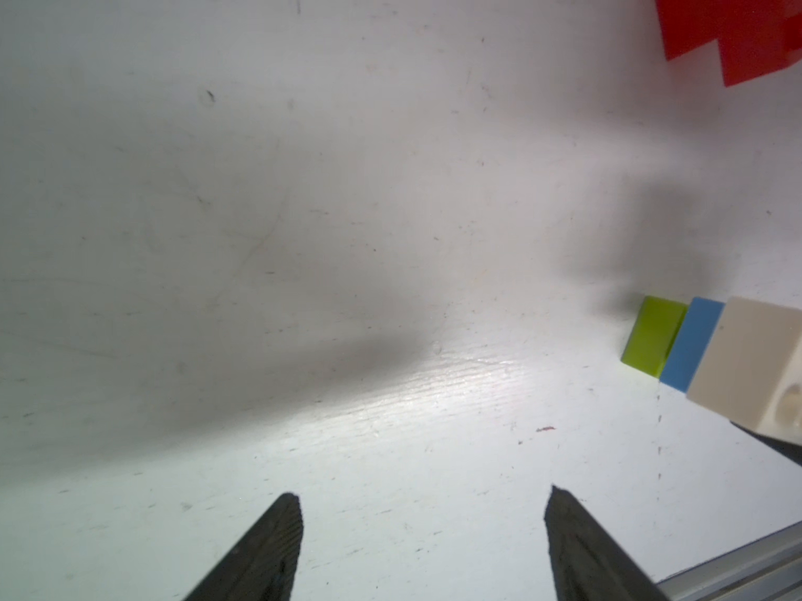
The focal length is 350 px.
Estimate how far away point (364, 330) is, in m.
0.13
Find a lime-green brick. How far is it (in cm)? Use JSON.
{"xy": [661, 313], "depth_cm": 15.2}
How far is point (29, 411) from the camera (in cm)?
10.3
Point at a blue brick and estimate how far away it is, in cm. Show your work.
Location: (696, 331)
Endpoints: (672, 386), (709, 300)
Apparent size = √((709 - 672)² + (386 - 300)²) = 94 px
Real size ≈ 3.4 cm
Depth = focal length · real size / apparent size = 350 · 3.4 / 94 = 12.7 cm
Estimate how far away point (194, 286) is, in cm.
10.8
